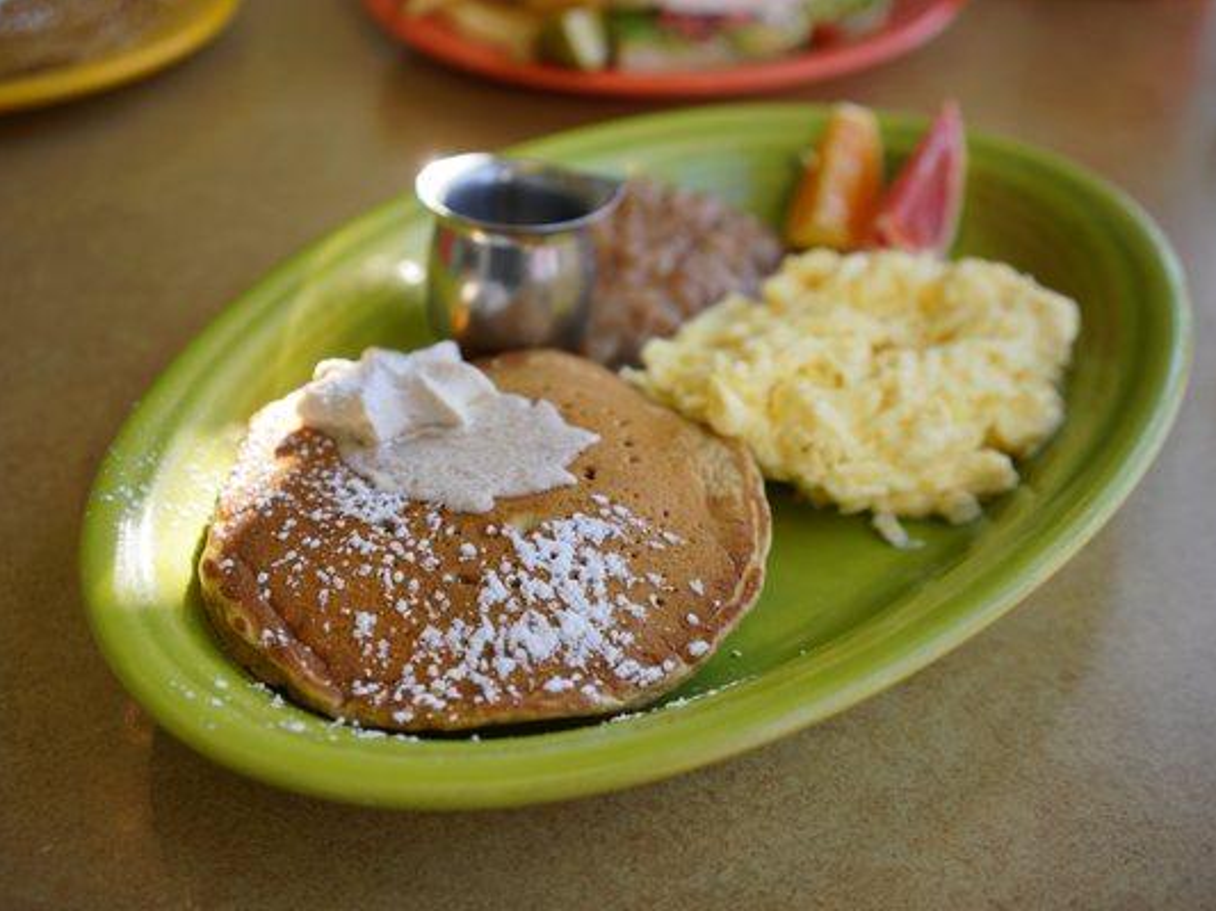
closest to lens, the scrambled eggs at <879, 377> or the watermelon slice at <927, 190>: scrambled eggs
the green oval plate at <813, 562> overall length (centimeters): 31.4
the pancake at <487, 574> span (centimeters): 14.7
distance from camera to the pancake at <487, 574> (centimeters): 51.1
